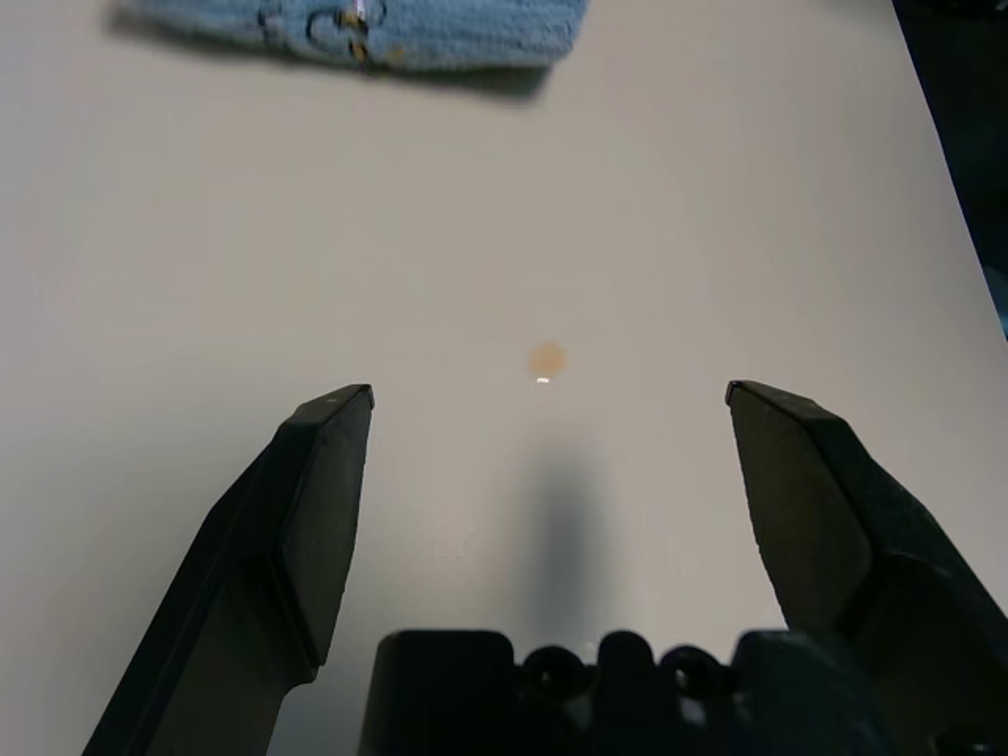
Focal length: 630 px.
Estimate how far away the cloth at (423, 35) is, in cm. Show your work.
Real span ≈ 14.2 cm
Edge pixels: (205, 35), (575, 35)
Apparent span = 575 − 205 = 370 px
Depth = focal length × real span ÷ apparent span = 630 × 14.2 ÷ 370 = 24.2 cm
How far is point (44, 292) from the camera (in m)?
0.175
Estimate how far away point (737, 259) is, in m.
0.231
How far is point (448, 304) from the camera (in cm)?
19.9
